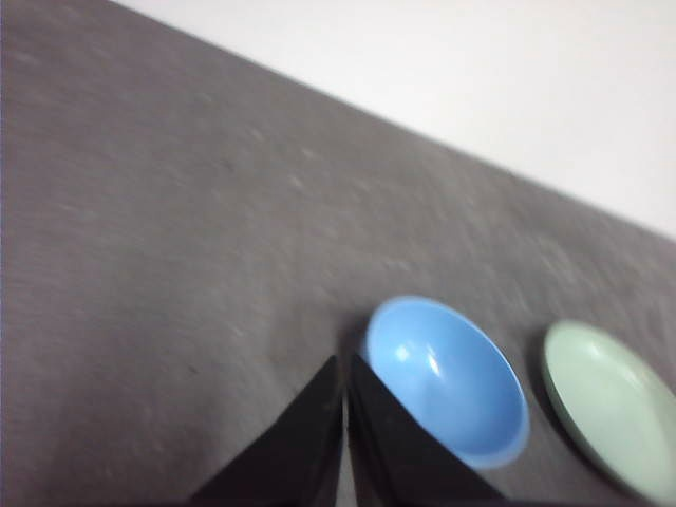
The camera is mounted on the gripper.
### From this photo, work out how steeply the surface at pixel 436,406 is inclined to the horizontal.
8°

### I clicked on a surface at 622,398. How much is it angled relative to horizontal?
3°

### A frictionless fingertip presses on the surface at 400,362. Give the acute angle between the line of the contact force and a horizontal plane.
70°

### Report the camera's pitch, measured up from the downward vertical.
53°

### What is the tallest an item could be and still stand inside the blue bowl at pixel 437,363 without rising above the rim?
4.4cm

